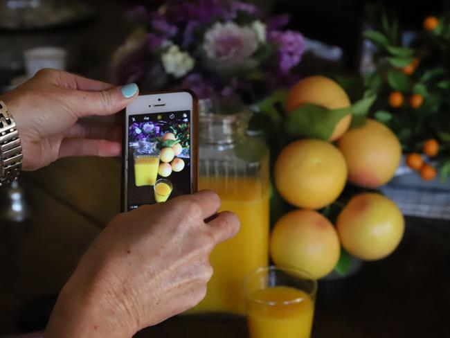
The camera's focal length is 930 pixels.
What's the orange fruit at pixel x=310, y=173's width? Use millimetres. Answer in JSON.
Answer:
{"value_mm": 74}
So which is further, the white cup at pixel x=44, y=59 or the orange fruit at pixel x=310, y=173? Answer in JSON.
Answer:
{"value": "white cup"}
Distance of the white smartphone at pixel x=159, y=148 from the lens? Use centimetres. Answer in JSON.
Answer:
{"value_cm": 91.5}
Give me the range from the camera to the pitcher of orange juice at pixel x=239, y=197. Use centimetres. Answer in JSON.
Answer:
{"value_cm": 96.2}
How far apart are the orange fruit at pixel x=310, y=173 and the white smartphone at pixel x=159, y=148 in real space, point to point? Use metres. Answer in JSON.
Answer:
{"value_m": 0.158}
